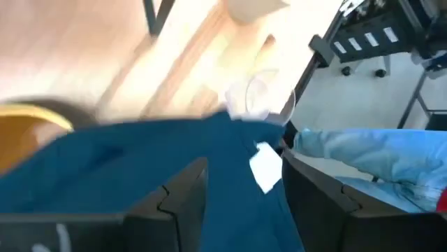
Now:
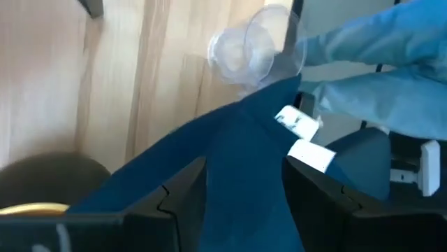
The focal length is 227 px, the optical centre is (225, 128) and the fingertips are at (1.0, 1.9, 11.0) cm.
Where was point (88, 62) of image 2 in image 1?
[130, 62]
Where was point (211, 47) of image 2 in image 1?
[223, 90]
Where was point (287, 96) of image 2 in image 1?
[267, 137]
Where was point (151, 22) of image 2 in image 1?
[188, 53]
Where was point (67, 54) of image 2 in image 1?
[120, 50]
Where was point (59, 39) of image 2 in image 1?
[120, 38]
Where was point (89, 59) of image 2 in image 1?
[132, 59]
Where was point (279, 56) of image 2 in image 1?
[273, 115]
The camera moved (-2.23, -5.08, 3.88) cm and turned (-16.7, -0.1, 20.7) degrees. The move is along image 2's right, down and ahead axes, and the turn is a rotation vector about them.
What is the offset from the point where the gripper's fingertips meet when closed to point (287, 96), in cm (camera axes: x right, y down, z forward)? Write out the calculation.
Match in image 1: (267, 137)
Lens distortion: small
Without the rotation = (267, 137) rotated by (16.7, 0.1, -20.7) degrees = (257, 55)
Disparity in y = 55 - 96 = -41 px
Pixels from centre = 55 - 128 = -73 px
Depth = (focal length * move down - pixels from centre * move ahead) / disparity = (227 * (-5.08) - (-73) * 3.88) / (-41) = (-1153.16 - (-283.24)) / (-41) = -869.92 / (-41) = 21.2 cm
Right of the camera = (x - centre x) * depth / focal length = (287 - 225) * 21.2 / 227 = 5.8 cm
Down from the camera = (y - centre y) * depth / focal length = (96 - 128) * 21.2 / 227 = -3.0 cm
From the fingertips = (right, down, depth) - fingertips = (5.8, -3.0, 21.2) - (1.0, 1.9, 11.0) = (4.8, -4.9, 10.2) cm
Is that point where the fingertips would close? no
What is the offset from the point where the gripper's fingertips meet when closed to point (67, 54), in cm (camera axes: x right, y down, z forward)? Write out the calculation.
Match in image 1: (120, 50)
Lens distortion: small
Without the rotation = (120, 50) rotated by (16.7, 0.1, -20.7) degrees = (71, 19)
Disparity in y = 19 - 54 = -35 px
Pixels from centre = 19 - 128 = -109 px
Depth = (focal length * move down - pixels from centre * move ahead) / disparity = (227 * (-5.08) - (-109) * 3.88) / (-35) = (-1153.16 - (-422.92)) / (-35) = -730.24 / (-35) = 20.9 cm
Right of the camera ≈ -14.8 cm
Down from the camera ≈ -6.9 cm
From the fingertips = (right, down, depth) - fingertips = (-14.8, -6.9, 20.9) - (1.0, 1.9, 11.0) = (-15.8, -8.8, 9.9) cm
Is that point where the fingertips would close? no
